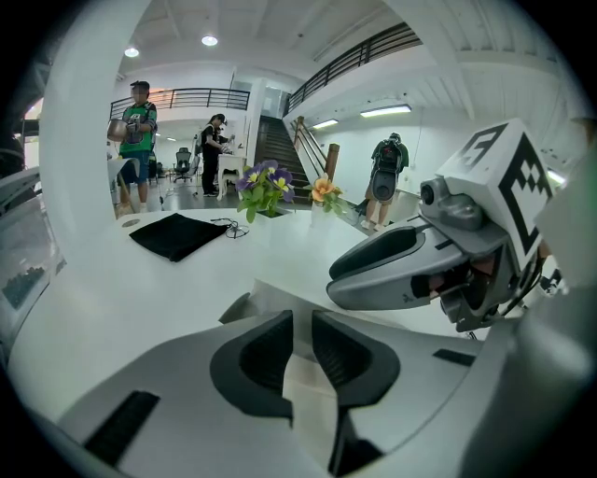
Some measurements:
Which one is closer up, point [312, 168] or the case near [266, 298]?
Options: point [312, 168] | the case near [266, 298]

the case near [266, 298]

What's the extra depth of point [175, 180] beyond point [411, 221]?
Options: 7.2 meters | 15.4 meters | 3.3 meters

3.3 meters

At what distance from the camera does point [355, 164] appear?
Options: 3.1 meters | 5.9 meters

3.1 meters

i need the depth for point [351, 191]
Options: 3.4 meters | 1.6 meters

3.4 meters

Find the depth of point [417, 149].
Options: 1.8 meters | 2.9 meters

1.8 meters

What is the direct line distance between point [351, 191] and point [411, 221]?
Options: 8.0 meters | 1.7 meters | 17.2 meters | 3.7 meters

3.7 meters

